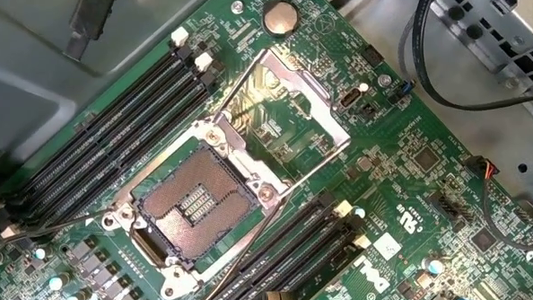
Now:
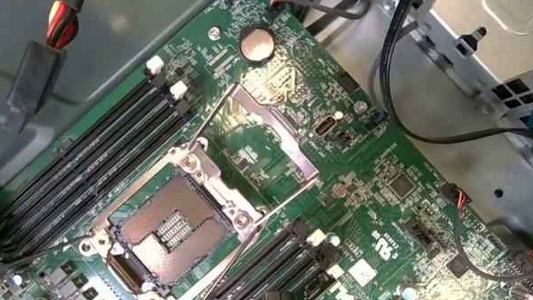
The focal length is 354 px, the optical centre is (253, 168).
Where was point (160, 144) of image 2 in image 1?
[183, 117]
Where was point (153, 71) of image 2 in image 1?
[178, 43]
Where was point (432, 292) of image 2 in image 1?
[458, 266]
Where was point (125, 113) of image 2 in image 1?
[147, 87]
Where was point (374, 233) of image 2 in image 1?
[399, 206]
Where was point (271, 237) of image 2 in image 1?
[295, 211]
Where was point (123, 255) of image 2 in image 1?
[146, 229]
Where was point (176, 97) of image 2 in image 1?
[200, 69]
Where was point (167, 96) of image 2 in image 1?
[191, 68]
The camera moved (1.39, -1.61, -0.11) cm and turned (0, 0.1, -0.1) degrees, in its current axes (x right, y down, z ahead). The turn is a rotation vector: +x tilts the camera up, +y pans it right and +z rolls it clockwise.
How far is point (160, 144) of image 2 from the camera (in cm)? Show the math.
Same point in image 1: (183, 117)
Lens distortion: small
Corrected for the turn = (183, 117) rotated by (0, -0.1, 0.1) degrees = (182, 117)
Parallax in y = 117 - 144 = -27 px
Pixels from centre = 117 - 168 = -51 px
Depth = (focal length * move down - pixels from centre * move ahead) / parallax = (354 * (-1.61) - (-51) * (-0.11)) / (-27) = (-569.94 - 5.61) / (-27) = -575.55 / (-27) = 21.3 cm
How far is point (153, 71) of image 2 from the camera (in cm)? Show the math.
Same point in image 1: (178, 43)
Lens distortion: small
Corrected for the turn = (178, 43) rotated by (0, -0.1, 0.1) degrees = (178, 43)
Parallax in y = 43 - 71 = -28 px
Pixels from centre = 43 - 168 = -125 px
Depth = (focal length * move down - pixels from centre * move ahead) / parallax = (354 * (-1.61) - (-125) * (-0.11)) / (-28) = (-569.94 - 13.75) / (-28) = -583.69 / (-28) = 20.8 cm
